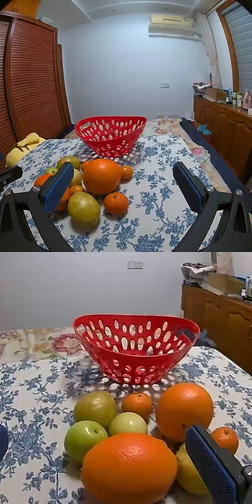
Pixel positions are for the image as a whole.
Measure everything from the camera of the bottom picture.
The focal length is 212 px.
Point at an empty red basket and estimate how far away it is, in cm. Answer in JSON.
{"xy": [134, 345], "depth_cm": 49.8}
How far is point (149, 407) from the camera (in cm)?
29.3
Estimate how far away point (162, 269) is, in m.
2.05
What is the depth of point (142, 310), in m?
2.26
